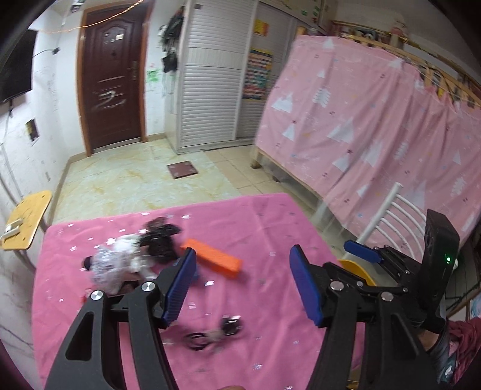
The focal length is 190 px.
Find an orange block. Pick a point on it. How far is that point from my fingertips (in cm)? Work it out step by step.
Where the fingertips would meet: at (241, 252), depth: about 13.1 cm
Orange block: at (215, 261), depth: about 25.7 cm
Ahead = object depth - fingertip depth = 25.7 - 13.1 = 12.6 cm
Right of the fingertips: about -3.8 cm
Down from the fingertips: about 4.7 cm
Total distance = sqrt(ahead^2 + right^2 + down^2) = sqrt(12.6^2 + (-3.8)^2 + 4.7^2) = 14.0 cm
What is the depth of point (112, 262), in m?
0.172
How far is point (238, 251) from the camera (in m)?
0.304
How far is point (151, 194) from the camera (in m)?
1.455
